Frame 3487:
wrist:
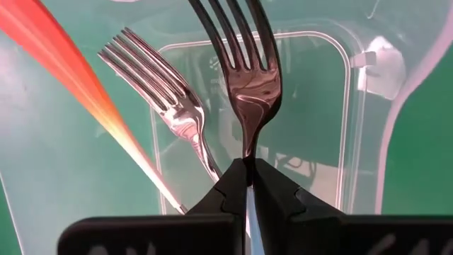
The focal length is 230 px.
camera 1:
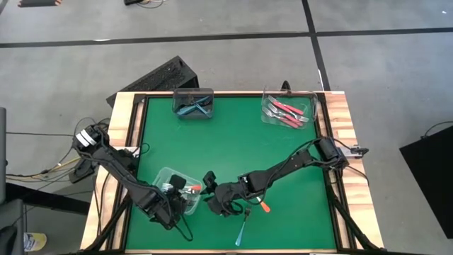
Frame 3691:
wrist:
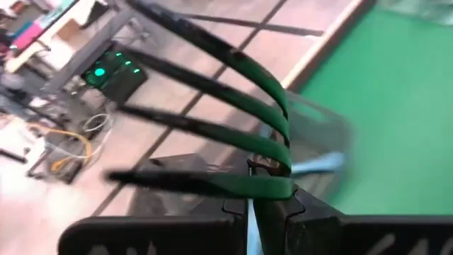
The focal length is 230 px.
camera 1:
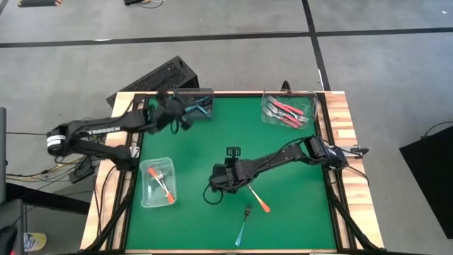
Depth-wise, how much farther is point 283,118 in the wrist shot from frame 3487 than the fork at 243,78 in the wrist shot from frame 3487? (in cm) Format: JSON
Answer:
{"value_cm": 3.2}
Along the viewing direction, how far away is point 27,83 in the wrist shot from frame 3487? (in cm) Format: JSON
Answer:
{"value_cm": 22.0}
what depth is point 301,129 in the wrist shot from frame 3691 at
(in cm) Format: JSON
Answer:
{"value_cm": 33.4}
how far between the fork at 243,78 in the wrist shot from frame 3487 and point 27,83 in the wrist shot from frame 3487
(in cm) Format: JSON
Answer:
{"value_cm": 23.1}
